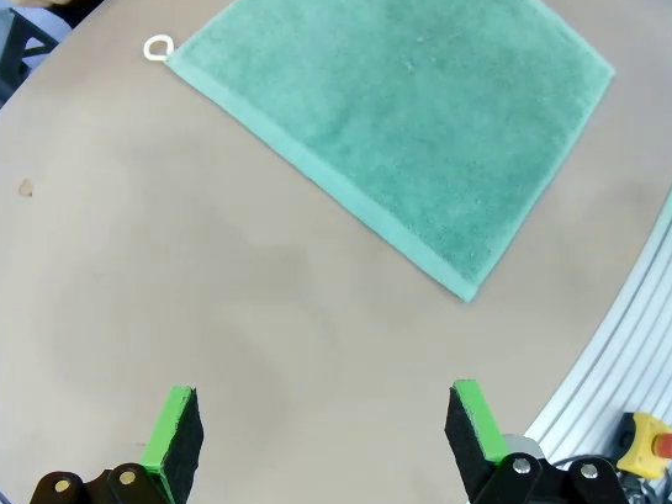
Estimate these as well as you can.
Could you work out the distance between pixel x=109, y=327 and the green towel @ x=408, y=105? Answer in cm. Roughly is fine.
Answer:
32 centimeters.
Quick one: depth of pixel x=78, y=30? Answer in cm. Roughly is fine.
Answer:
37 centimeters.
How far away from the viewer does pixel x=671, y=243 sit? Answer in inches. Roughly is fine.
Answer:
21 inches.
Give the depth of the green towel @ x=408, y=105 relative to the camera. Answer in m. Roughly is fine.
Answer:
0.38 meters.
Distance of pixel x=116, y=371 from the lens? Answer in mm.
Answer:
335 millimeters.
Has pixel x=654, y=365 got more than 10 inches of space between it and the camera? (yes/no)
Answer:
Yes.
